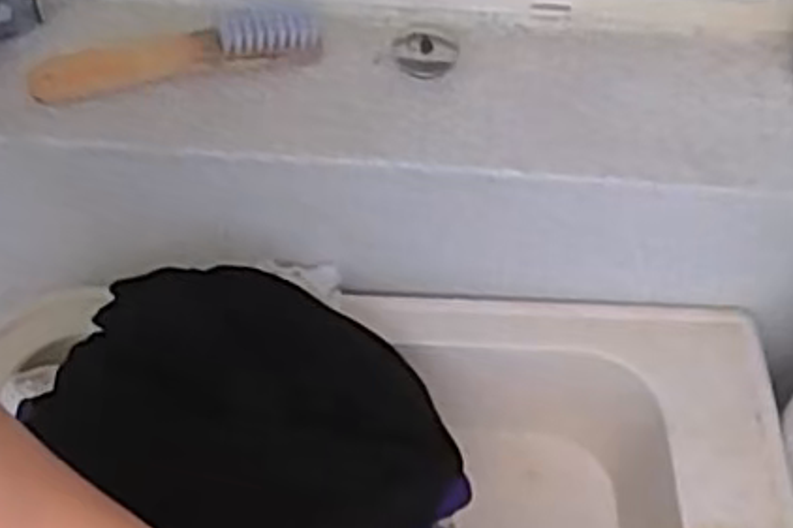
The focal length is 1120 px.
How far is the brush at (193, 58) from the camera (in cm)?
77.6
